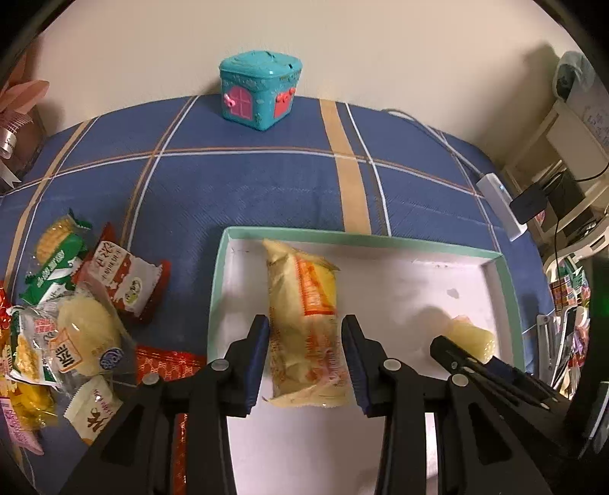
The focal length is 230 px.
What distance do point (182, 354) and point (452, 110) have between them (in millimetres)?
539

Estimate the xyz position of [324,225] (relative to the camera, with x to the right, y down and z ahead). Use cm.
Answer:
(1.8, -3.0, 19.8)

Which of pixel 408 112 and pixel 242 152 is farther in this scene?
pixel 408 112

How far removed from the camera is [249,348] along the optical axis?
0.09 meters

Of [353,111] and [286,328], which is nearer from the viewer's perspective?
[286,328]

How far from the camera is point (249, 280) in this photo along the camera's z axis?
0.547ft

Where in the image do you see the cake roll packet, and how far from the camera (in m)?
(300,323), 0.111 m

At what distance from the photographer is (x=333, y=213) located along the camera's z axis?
0.671 feet

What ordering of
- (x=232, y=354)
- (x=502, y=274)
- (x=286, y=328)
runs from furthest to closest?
(x=502, y=274) > (x=286, y=328) > (x=232, y=354)

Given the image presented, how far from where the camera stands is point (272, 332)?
116 millimetres

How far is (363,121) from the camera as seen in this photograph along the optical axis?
0.29 metres

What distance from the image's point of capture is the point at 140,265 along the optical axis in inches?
5.29

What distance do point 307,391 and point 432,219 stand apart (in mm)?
221

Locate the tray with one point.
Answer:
(506, 274)

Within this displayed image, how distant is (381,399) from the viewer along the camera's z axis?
63 millimetres

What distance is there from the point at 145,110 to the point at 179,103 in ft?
0.19

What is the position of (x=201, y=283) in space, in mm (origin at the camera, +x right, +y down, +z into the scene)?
(-75, 16, 160)

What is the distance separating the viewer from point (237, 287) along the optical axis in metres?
0.16

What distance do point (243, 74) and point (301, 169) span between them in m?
0.12
